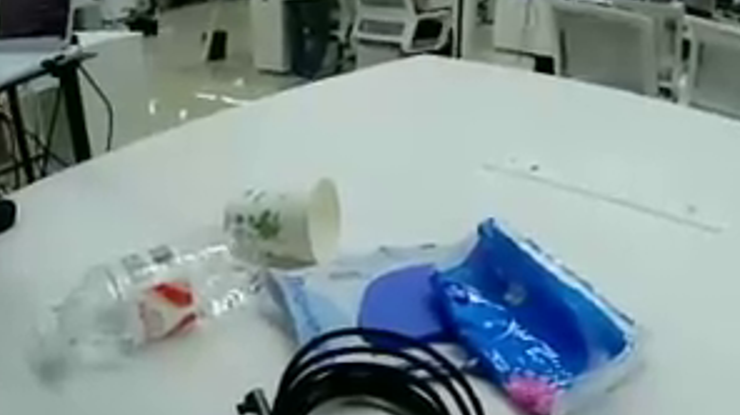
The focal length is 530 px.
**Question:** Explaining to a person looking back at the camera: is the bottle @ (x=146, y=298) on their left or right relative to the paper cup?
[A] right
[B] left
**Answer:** A

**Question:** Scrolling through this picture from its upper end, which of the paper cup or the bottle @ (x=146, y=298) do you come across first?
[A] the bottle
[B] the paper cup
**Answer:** B

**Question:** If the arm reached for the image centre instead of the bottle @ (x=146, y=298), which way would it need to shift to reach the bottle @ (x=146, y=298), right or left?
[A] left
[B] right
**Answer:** A

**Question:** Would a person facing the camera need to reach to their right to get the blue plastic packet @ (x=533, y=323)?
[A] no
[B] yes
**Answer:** A

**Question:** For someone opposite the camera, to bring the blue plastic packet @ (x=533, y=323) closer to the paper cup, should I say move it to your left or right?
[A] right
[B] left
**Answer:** A

